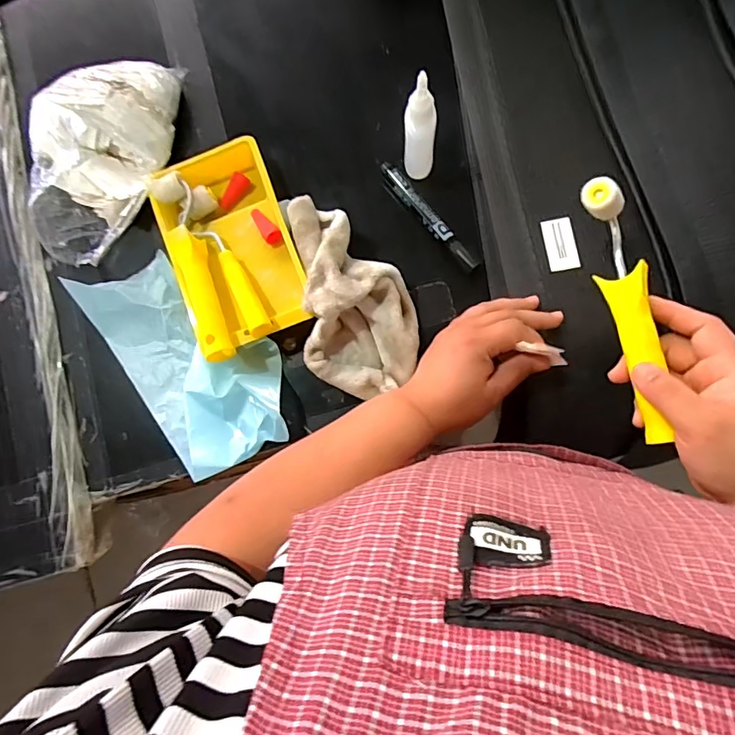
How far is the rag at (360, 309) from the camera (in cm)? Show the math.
Edge pixels: (343, 211), (367, 400)
Physical size across the line of sight ≈ 17.8 cm
Size in pixels = √((367 − 343)² + (400 − 211)²) = 191 px
Focal length ≈ 480 px
Distance = focal length × physical size / size in pixels = 480 × 17.8 / 191 = 44.7 cm
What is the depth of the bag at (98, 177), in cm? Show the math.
Edge pixels: (96, 65), (96, 266)
Physical size across the line of sight ≈ 20.1 cm
Size in pixels = 266 − 65 = 201 px
Distance = focal length × physical size / size in pixels = 480 × 20.1 / 201 = 48.0 cm
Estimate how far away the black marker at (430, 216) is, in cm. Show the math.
Edge pixels: (381, 165), (473, 270)
Physical size across the line of sight ≈ 13.9 cm
Size in pixels = √((473 − 381)² + (270 − 165)²) = 140 px
Distance = focal length × physical size / size in pixels = 480 × 13.9 / 140 = 47.7 cm
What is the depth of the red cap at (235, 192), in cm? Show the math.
Edge pixels: (246, 176), (220, 208)
Physical size across the line of sight ≈ 4.3 cm
Size in pixels = √((246 − 220)² + (208 − 176)²) = 41 px
Distance = focal length × physical size / size in pixels = 480 × 4.3 / 41 = 50.3 cm
